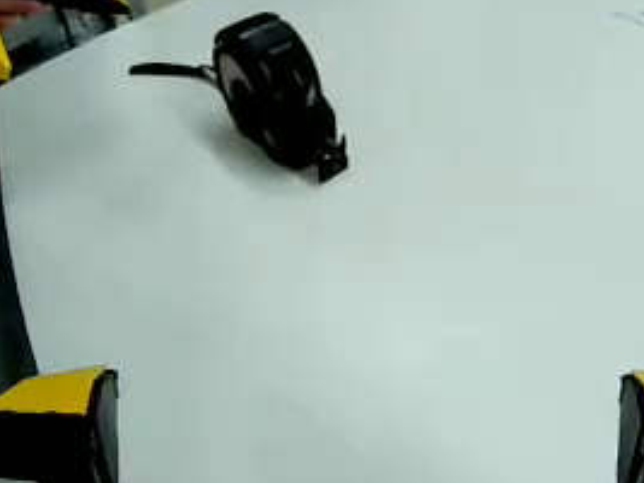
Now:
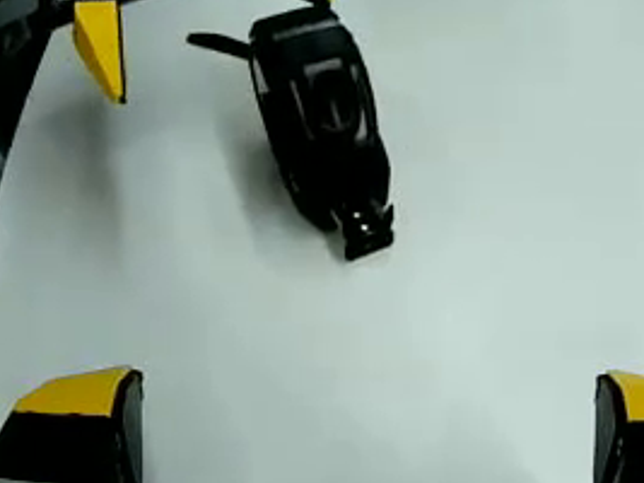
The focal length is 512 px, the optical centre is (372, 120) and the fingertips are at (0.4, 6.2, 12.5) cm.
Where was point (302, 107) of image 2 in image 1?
[271, 76]
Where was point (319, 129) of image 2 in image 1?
[286, 89]
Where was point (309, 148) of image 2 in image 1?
[280, 106]
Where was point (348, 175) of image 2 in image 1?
[307, 124]
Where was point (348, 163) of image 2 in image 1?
[306, 115]
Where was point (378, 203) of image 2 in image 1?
[332, 138]
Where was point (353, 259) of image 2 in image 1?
[324, 181]
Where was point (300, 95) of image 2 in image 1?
[268, 69]
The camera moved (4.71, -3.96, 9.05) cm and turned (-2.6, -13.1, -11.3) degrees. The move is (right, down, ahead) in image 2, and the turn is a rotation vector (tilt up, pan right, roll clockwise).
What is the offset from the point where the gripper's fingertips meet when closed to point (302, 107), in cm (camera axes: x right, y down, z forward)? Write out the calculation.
In image 1: (271, 76)
Lens distortion: small
Without the rotation = (271, 76) rotated by (2.6, 13.1, 11.3) degrees = (401, 46)
Parallax in x = 401 − 302 = 99 px
Pixels from centre = 401 − 372 = 29 px
Depth = (focal length × move right − pixels from centre × move ahead) / parallax = (512 × 4.71 − 29 × 9.05) / 99 = (2411.52 − 262.45) / 99 = 2149.07 / 99 = 21.7 cm
Right of the camera = (x − centre x) × depth / focal length = (302 − 372) × 21.7 / 512 = -3.0 cm
Down from the camera = (y − centre y) × depth / focal length = (107 − 120) × 21.7 / 512 = -0.6 cm
From the fingertips = (right, down, depth) − fingertips = (-3.0, -0.6, 21.7) − (0.4, 6.2, 12.5) = (-3.4, -6.8, 9.2) cm
Between the fingers? no
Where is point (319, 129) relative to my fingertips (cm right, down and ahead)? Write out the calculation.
In image 1: (286, 89)
Lens distortion: small
Without the rotation = (286, 89) rotated by (2.6, 13.1, 11.3) degrees = (413, 61)
Parallax in x = 413 − 319 = 94 px
Pixels from centre = 413 − 372 = 41 px
Depth = (focal length × move right − pixels from centre × move ahead) / parallax = (512 × 4.71 − 41 × 9.05) / 94 = (2411.52 − 371.05) / 94 = 2040.47 / 94 = 21.7 cm
Right of the camera = (x − centre x) × depth / focal length = (319 − 372) × 21.7 / 512 = -2.2 cm
Down from the camera = (y − centre y) × depth / focal length = (129 − 120) × 21.7 / 512 = 0.4 cm
From the fingertips = (right, down, depth) − fingertips = (-2.2, 0.4, 21.7) − (0.4, 6.2, 12.5) = (-2.6, -5.8, 9.2) cm
Between the fingers? no
